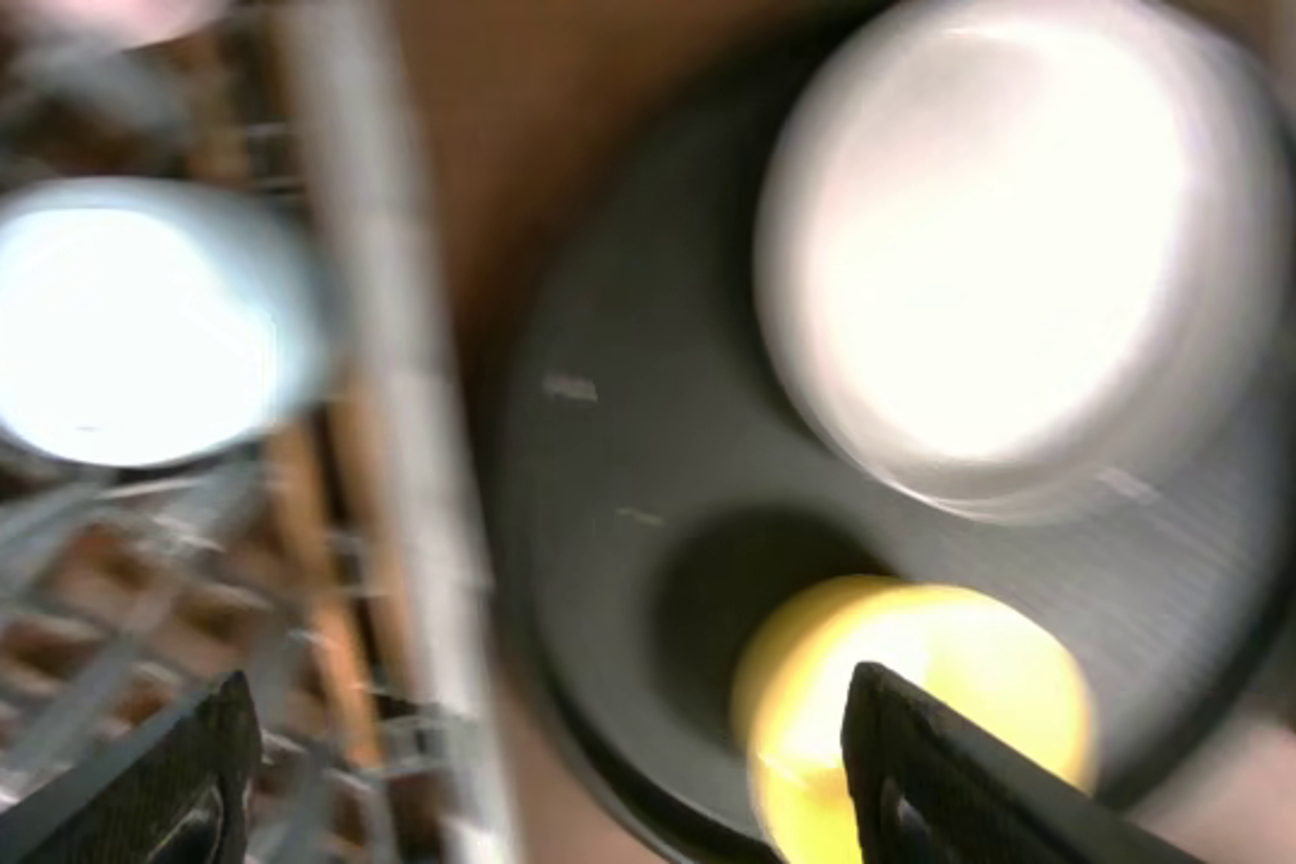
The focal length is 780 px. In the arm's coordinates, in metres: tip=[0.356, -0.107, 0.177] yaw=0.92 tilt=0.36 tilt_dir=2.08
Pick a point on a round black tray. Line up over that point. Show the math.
Round black tray: pixel (680, 507)
Where the gripper would land: (475, 460)
Offset right in the image ≈ 0.075 m
Offset up in the image ≈ -0.018 m
Image right, in the arm's axes = (cos(yaw), sin(yaw)) = (cos(0.92), sin(0.92)) = (0.606, 0.796)
Image up, in the arm's axes = (-sin(yaw), cos(yaw)) = (-0.796, 0.606)
Move = offset right × image right + offset up × image up = 0.075 × (0.606, 0.796) + (-0.018) × (-0.796, 0.606) = (0.060, 0.049) m
Goal = tip + move = (0.356, -0.107) + (0.060, 0.049) = (0.416, -0.058) m
Distance to move = √(0.060² + 0.049²) = 0.077 m
Already lined up (within 0.02 m)? 0.077 ≥ 0.02, so no
